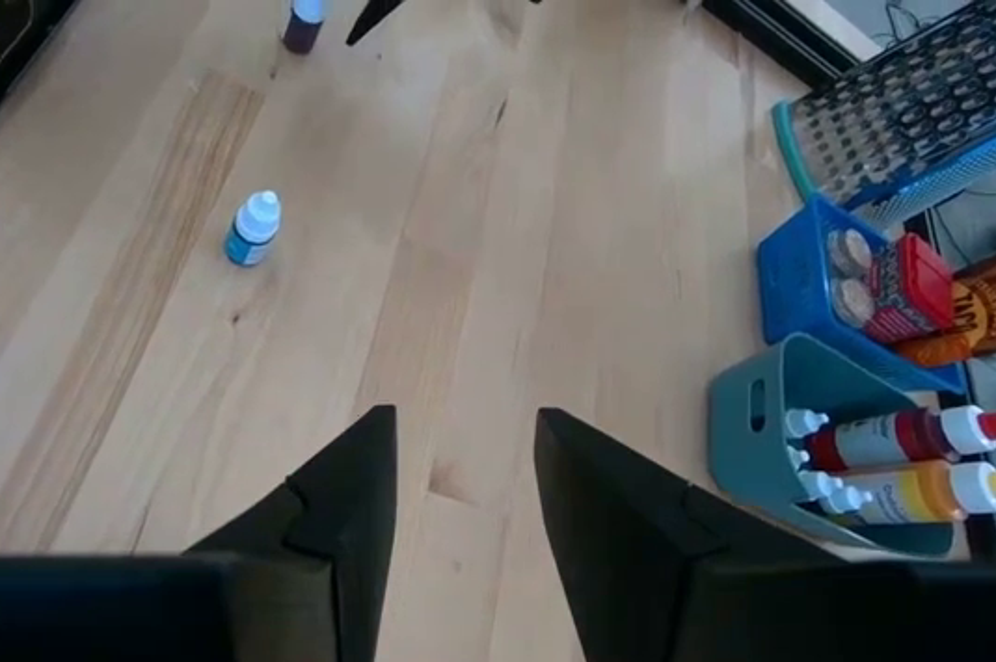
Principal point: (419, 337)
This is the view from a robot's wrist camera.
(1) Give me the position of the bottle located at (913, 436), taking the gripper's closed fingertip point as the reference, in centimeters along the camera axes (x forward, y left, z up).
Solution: 26.0, -29.5, -4.7
